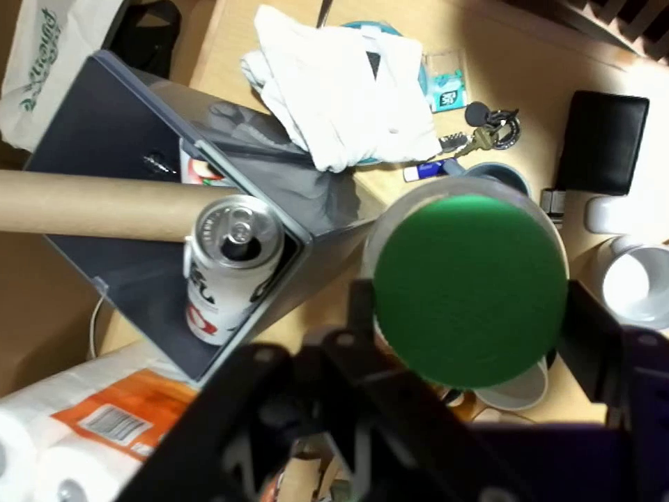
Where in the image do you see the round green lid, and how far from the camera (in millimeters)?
(469, 290), 156 millimeters

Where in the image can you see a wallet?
[604, 143]

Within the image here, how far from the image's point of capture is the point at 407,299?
0.523ft

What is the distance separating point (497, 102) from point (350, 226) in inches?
11.68

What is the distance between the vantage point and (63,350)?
3.047 feet

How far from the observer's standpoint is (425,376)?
0.161m

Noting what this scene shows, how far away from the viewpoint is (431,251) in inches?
6.15

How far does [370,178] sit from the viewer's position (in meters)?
0.688

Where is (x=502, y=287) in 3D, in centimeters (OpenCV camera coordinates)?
(5.1, 1.1, 15.3)

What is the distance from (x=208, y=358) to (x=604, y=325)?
32.9cm

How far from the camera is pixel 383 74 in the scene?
579mm

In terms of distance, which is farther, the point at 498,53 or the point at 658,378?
the point at 498,53

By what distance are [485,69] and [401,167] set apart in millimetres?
158

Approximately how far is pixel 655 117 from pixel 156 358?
69.0 cm

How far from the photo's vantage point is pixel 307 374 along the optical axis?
118 millimetres

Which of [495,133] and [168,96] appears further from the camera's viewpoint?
[495,133]

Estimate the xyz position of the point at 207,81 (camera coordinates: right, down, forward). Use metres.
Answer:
(-0.183, -0.246, 0.754)

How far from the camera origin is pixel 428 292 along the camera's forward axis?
15.8 cm

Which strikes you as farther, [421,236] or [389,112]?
[389,112]
